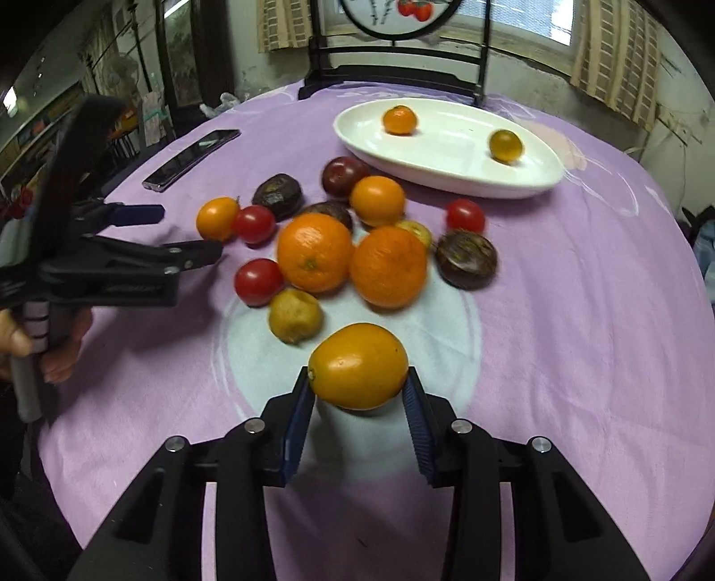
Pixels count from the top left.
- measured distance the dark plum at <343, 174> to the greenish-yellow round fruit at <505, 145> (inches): 7
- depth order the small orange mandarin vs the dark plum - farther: small orange mandarin
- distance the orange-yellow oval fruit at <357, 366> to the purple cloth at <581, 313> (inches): 7
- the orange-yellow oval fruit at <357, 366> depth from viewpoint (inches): 4
